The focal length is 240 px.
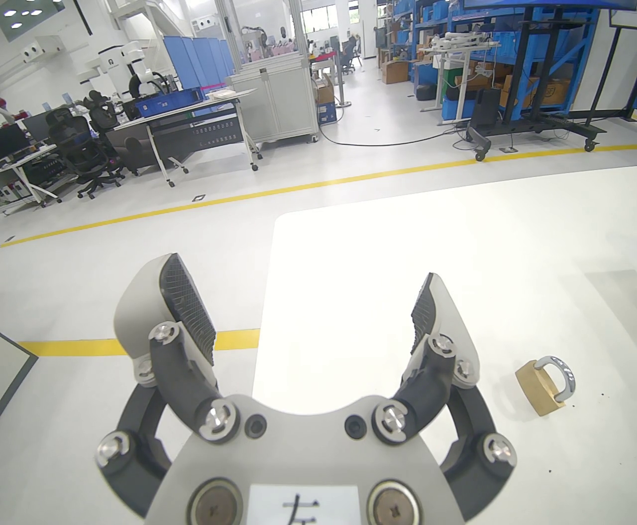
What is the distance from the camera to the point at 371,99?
3767mm

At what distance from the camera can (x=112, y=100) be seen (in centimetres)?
303.7

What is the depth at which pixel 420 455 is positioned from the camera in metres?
0.053

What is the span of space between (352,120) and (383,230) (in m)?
3.386

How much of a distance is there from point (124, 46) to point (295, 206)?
3147mm

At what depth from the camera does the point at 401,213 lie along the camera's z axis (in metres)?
0.454

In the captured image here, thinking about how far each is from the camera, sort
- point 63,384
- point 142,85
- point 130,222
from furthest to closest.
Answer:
point 142,85 > point 130,222 > point 63,384

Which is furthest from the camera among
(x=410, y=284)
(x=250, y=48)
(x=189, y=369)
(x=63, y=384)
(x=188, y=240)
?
(x=250, y=48)

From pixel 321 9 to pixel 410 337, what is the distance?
7.022m

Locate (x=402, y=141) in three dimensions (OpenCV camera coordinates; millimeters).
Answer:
(964, -1258, 2422)

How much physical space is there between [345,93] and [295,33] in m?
2.315

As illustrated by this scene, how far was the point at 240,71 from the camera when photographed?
2544 mm

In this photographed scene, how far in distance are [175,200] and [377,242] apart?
2.578 m

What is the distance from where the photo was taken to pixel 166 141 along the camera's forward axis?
8.376 ft

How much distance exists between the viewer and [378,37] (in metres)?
4.943

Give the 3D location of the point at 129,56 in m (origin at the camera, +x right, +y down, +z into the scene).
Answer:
(-2.181, -2.492, 2.627)

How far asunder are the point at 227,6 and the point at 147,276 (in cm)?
342.5

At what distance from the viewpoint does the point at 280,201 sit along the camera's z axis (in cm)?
196.2

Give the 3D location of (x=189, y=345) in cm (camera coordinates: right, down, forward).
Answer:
(-4.3, 2.9, 8.3)

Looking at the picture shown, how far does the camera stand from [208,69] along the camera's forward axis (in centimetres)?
443.8

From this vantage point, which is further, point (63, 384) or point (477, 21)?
point (477, 21)

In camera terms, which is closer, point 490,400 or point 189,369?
point 189,369

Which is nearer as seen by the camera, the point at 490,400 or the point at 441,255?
the point at 490,400
